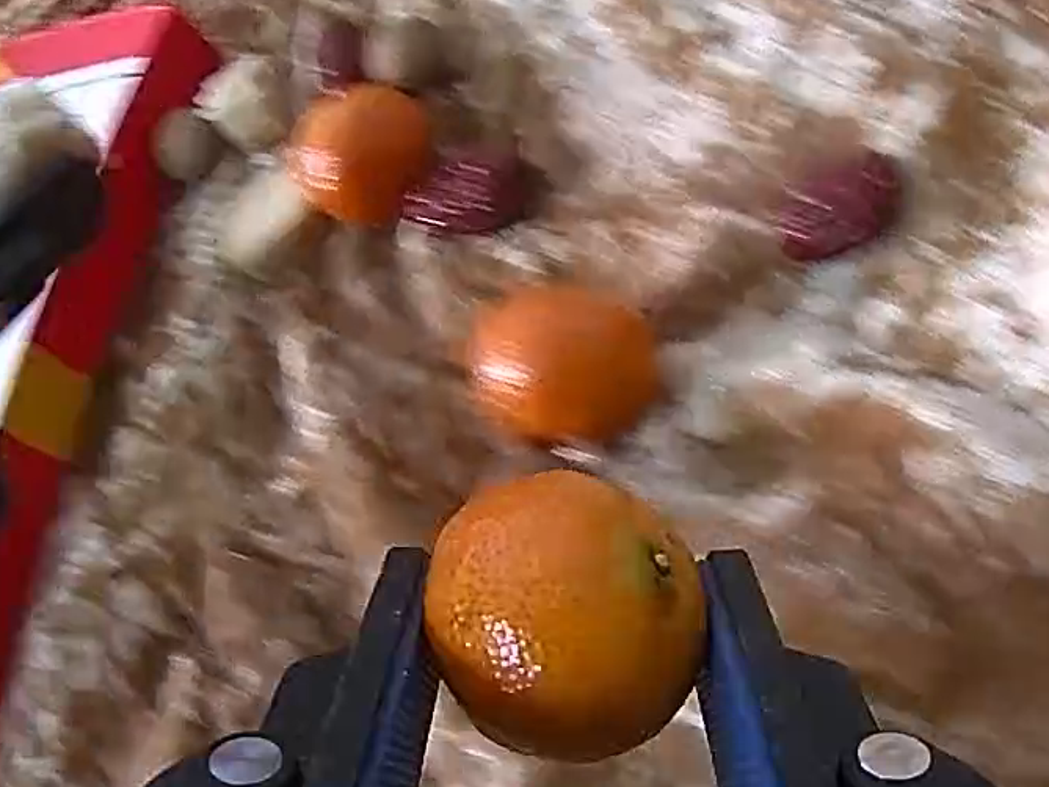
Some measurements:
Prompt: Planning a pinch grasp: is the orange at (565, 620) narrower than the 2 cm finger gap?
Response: No

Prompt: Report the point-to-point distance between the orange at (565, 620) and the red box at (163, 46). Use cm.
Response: Approximately 24 cm

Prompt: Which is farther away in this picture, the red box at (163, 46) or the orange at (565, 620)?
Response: The red box

